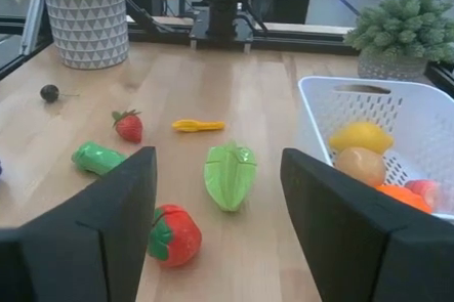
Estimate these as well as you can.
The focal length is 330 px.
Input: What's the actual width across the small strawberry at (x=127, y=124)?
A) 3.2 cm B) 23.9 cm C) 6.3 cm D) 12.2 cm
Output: A) 3.2 cm
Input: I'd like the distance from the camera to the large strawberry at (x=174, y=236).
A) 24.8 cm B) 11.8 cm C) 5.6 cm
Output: A) 24.8 cm
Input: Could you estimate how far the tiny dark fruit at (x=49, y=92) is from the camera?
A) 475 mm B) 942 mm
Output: A) 475 mm
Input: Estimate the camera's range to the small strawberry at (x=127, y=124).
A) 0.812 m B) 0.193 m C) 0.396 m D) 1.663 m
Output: C) 0.396 m
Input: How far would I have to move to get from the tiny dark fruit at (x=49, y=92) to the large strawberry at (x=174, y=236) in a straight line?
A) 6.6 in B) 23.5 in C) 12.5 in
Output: C) 12.5 in
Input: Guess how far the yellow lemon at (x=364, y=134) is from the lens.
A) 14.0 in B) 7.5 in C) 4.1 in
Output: A) 14.0 in
